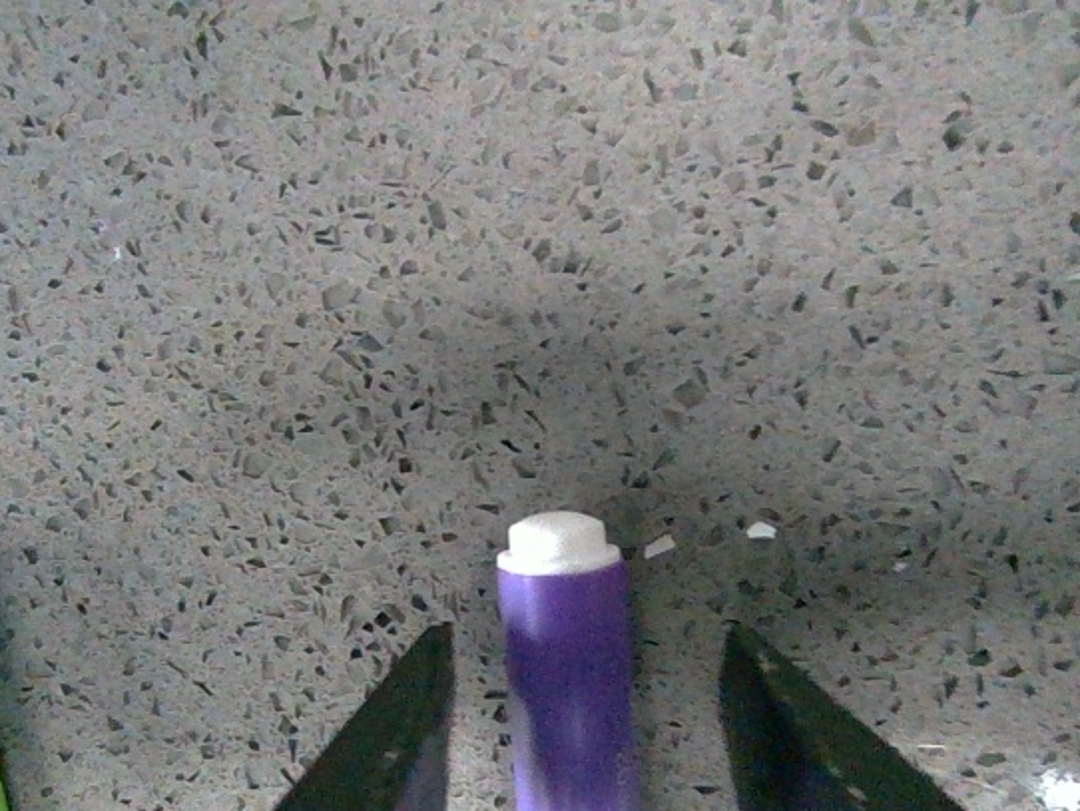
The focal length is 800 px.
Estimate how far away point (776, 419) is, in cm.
9.7
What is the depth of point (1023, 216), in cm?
9.1
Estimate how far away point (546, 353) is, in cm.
10.0
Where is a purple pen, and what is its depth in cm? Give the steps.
Position in the image: (570, 740)
Opposite edges: (513, 739), (632, 731)
Apparent size = √((632 − 513)² + (739 − 731)²) = 119 px
Physical size ≈ 1.5 cm
Distance from the camera = focal length × physical size ÷ apparent size = 800 × 1.5 ÷ 119 = 10.1 cm
